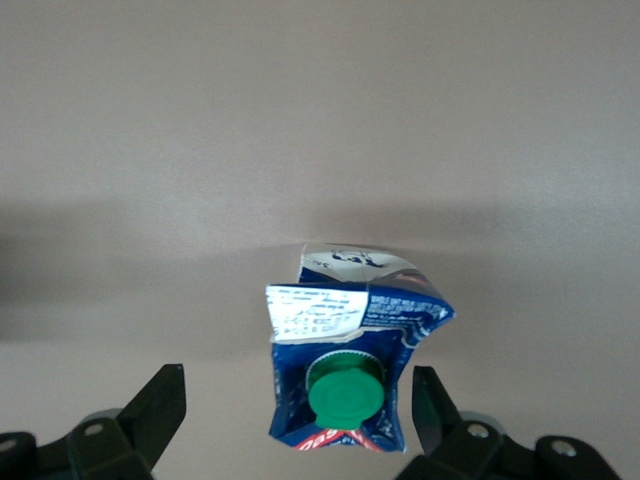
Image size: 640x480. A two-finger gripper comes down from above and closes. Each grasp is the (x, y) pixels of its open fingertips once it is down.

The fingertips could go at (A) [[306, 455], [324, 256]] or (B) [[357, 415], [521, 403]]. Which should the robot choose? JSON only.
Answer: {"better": "A", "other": "finger_hits_object"}

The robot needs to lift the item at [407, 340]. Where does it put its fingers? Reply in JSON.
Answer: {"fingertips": [[253, 355], [422, 362]]}

